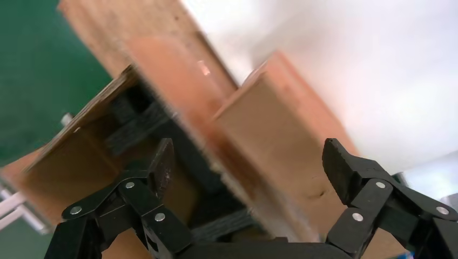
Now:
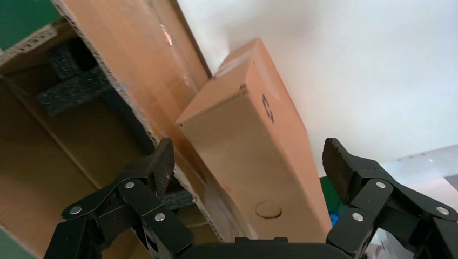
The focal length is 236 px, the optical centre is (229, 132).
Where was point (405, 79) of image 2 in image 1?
[428, 69]
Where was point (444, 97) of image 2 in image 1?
out of view
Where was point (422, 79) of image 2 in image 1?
[446, 65]
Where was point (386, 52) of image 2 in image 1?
[399, 48]
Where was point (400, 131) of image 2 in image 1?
[439, 122]
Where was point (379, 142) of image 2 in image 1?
[419, 137]
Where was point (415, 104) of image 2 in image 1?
[447, 92]
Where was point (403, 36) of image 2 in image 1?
[412, 30]
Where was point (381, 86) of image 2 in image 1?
[403, 80]
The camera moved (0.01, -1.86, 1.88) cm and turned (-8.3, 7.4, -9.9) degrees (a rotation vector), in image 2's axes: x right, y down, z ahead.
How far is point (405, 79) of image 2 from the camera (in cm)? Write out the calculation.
Match in image 1: (428, 69)
Lens distortion: small
Corrected for the turn = (428, 69) rotated by (8.3, -7.4, 9.9) degrees = (397, 70)
Parallax in y = 70 - 79 = -9 px, too small to triangulate
Depth by eye ≈ 36.0 cm
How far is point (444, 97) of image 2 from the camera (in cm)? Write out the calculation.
Match in image 1: out of view, so can't triangulate
Depth by eye ≈ 37.0 cm
